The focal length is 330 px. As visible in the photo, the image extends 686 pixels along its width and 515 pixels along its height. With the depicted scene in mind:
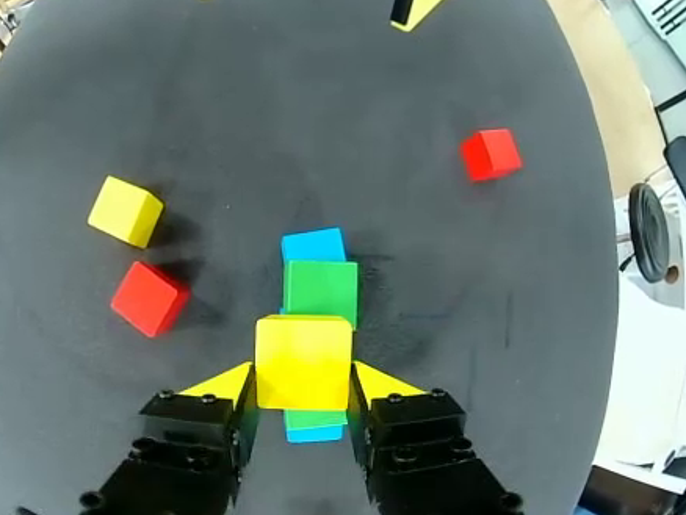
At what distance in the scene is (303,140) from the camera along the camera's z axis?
0.676ft

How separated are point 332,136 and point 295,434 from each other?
0.602 ft

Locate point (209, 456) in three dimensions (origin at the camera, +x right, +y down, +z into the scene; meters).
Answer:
(-0.031, 0.048, 0.064)

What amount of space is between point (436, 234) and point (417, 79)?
12.7 cm

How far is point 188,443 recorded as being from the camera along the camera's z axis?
0.065 meters

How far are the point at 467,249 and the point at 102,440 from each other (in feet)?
0.944

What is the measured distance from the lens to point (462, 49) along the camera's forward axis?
0.251 m

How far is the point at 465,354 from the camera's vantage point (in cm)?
21.6

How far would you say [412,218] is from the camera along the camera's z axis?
217 mm

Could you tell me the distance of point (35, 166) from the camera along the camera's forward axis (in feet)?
0.519

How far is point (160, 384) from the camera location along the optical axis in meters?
0.169

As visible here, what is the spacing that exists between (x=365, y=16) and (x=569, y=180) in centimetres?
24.3

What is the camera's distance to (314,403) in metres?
0.097

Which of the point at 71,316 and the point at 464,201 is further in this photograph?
the point at 464,201

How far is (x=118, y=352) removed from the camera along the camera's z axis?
16.5 cm

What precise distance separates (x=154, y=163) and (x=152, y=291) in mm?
89

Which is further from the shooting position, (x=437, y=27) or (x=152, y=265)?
(x=437, y=27)

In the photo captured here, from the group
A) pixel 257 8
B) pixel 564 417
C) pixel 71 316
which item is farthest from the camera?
pixel 564 417

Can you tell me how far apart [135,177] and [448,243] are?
0.703 ft

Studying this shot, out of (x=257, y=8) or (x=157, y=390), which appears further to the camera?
(x=257, y=8)

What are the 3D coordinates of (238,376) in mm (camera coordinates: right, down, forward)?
(-30, 36, 91)

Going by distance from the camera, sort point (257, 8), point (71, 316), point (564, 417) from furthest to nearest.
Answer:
point (564, 417) > point (257, 8) > point (71, 316)

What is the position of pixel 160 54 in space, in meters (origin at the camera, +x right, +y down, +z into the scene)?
(-0.136, -0.156, 0.189)
